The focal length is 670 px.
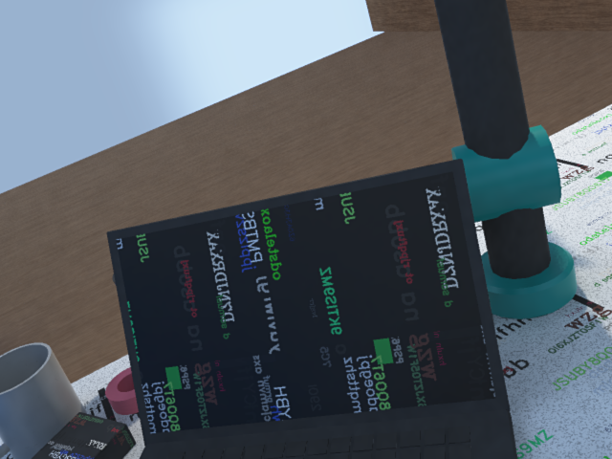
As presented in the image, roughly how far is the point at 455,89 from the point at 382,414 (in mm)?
285

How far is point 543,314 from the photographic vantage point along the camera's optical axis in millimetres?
629

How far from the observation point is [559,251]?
0.656m

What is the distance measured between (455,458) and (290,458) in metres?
0.134

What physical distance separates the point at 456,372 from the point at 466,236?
10.9 cm

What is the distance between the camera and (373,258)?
0.552 m

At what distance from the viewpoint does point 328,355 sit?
565mm

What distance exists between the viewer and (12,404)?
625mm

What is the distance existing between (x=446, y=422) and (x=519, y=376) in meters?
0.085

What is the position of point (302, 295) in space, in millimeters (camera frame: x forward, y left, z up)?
(570, 3, -57)

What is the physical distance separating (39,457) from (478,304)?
16.68 inches

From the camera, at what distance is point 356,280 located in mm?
557

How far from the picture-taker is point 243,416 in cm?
58.8

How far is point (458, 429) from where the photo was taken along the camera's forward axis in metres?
0.522

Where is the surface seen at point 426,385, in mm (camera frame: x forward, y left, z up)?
(544, -97, -127)

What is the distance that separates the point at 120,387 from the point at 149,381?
0.114 m

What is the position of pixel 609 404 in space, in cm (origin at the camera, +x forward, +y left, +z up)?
(51.9, -23.3, -13.5)

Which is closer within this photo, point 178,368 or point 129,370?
point 178,368

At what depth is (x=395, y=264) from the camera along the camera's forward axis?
547mm
